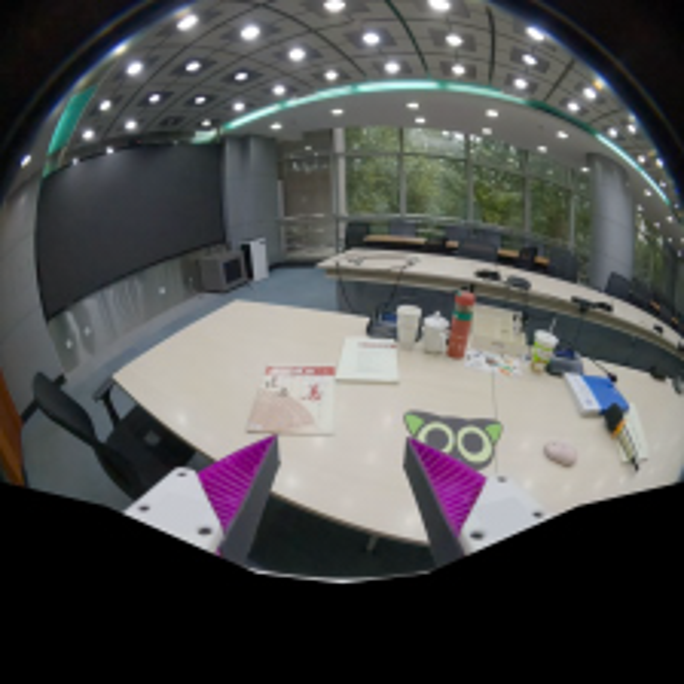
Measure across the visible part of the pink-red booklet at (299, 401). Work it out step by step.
Actual span: about 20.9 cm
Edges: (254, 401), (331, 401)
Apparent span = 331 - 254 = 77 px
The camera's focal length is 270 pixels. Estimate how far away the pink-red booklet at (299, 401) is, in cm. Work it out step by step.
Distance = focal length * actual span / apparent span = 270 * 20.9 / 77 = 73.3 cm
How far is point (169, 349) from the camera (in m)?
0.957
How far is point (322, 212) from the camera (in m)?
5.115
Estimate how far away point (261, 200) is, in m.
4.553
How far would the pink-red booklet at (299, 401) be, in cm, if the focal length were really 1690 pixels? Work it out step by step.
Distance = focal length * actual span / apparent span = 1690 * 20.9 / 77 = 458.7 cm
